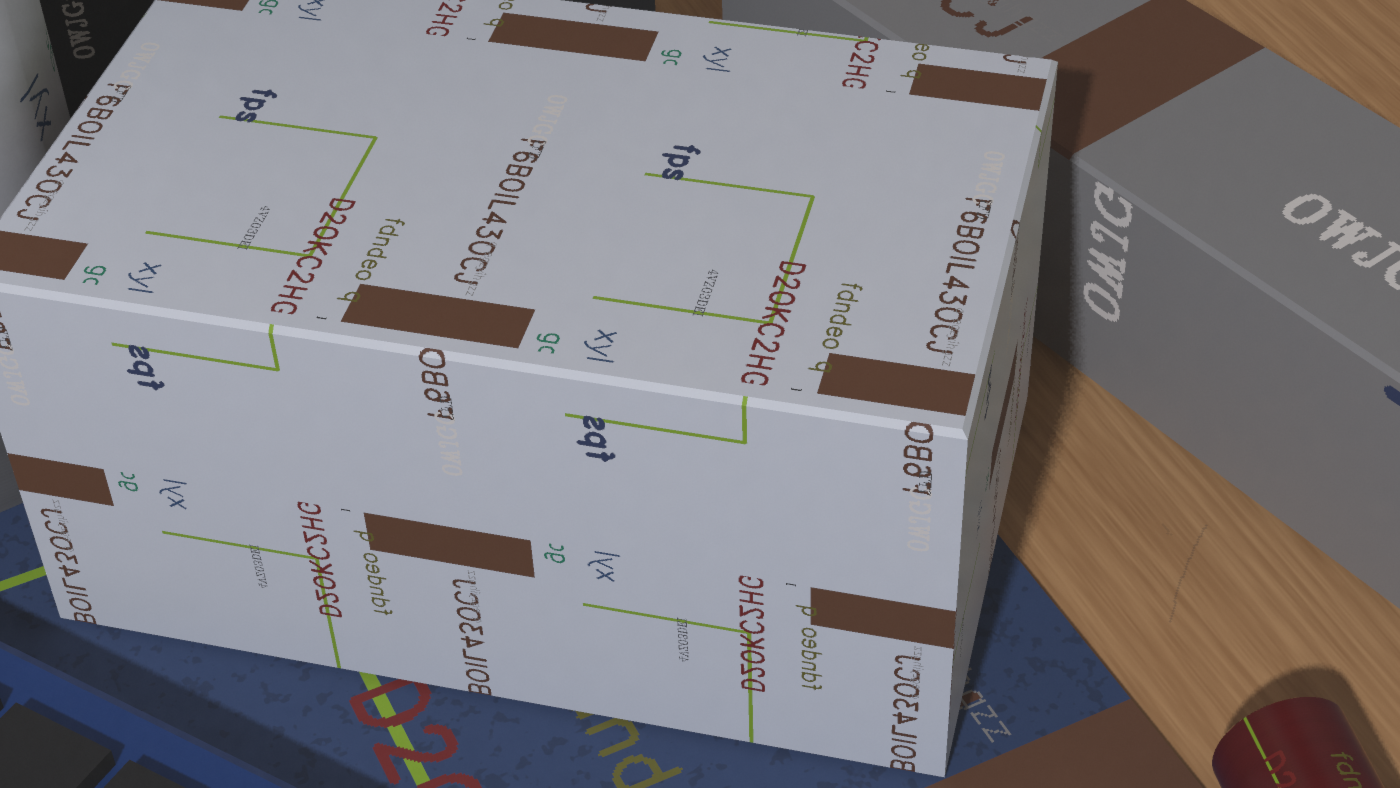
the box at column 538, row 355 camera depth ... 28.6 cm
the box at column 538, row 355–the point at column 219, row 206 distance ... 5.1 cm
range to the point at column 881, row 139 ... 31.4 cm
